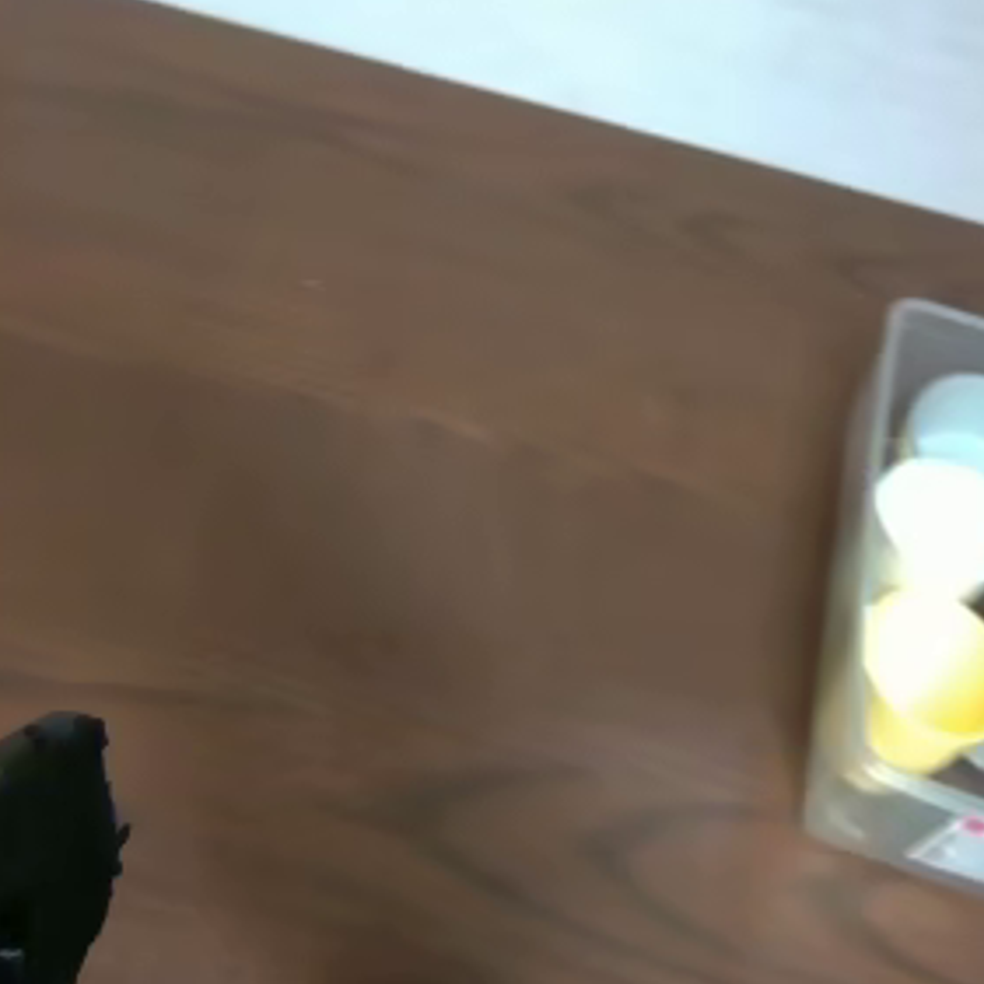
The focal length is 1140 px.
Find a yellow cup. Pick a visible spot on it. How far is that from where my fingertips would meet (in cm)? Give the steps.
Where the fingertips would meet: pixel (625, 765), depth: about 9.5 cm
Yellow cup: pixel (933, 656), depth: about 53.5 cm
Forward = object depth - fingertip depth = 53.5 - 9.5 = 44.0 cm
Right of the fingertips: about 14.1 cm
Down from the fingertips: about 10.4 cm
Total distance = sqrt(forward^2 + right^2 + down^2) = sqrt(44.0^2 + 14.1^2 + 10.4^2) = 47.4 cm
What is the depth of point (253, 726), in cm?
52.4
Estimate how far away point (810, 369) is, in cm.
78.4
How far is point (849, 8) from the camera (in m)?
0.81
